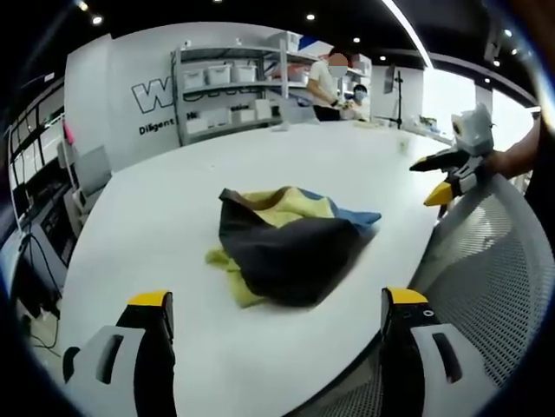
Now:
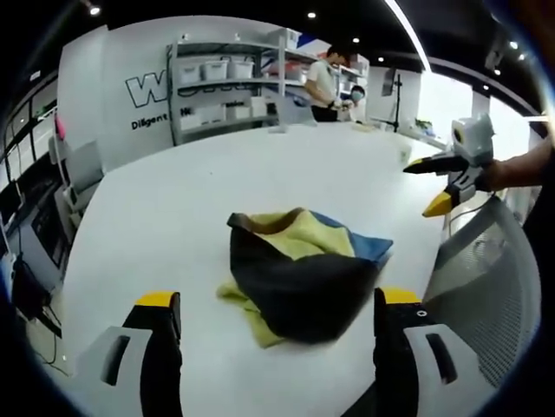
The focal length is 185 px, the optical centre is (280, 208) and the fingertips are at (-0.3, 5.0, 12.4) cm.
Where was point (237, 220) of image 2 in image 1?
[228, 194]
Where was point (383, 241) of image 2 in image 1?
[370, 214]
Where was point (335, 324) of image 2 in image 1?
[316, 285]
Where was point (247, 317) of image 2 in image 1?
[229, 278]
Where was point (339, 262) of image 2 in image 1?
[318, 224]
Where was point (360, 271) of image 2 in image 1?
[339, 231]
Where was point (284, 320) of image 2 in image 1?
[264, 281]
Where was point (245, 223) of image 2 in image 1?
[236, 197]
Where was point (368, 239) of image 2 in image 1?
[355, 213]
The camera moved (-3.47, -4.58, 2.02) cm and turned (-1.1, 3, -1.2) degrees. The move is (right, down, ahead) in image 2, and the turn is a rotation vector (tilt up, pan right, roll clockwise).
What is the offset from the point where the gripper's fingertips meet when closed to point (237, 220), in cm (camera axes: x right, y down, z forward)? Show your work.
Same point in image 1: (228, 194)
Lens distortion: small
Without the rotation = (228, 194) rotated by (1.1, -3, 1.2) degrees = (218, 189)
Parallax in y = 189 - 220 = -31 px
Pixels from centre = 189 - 208 = -19 px
Depth = (focal length * move down - pixels from centre * move ahead) / parallax = (185 * (-4.58) - (-19) * 2.02) / (-31) = (-847.3 - (-38.38)) / (-31) = -808.92 / (-31) = 26.1 cm
Right of the camera: about -6.2 cm
Down from the camera: about 1.8 cm
From the fingertips = (right, down, depth) - fingertips = (-6.2, 1.8, 26.1) - (-0.3, 5.0, 12.4) = (-5.9, -3.2, 13.7) cm
Between the fingers? no
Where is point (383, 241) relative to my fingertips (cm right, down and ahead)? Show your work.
Same point in image 1: (370, 214)
Lens distortion: too large to triangulate
Depth by eye: about 25.7 cm
Right of the camera: about 16.4 cm
Down from the camera: about 5.4 cm
From the fingertips = (right, down, depth) - fingertips = (16.4, 5.4, 25.7) - (-0.3, 5.0, 12.4) = (16.7, 0.4, 13.3) cm
Between the fingers? no
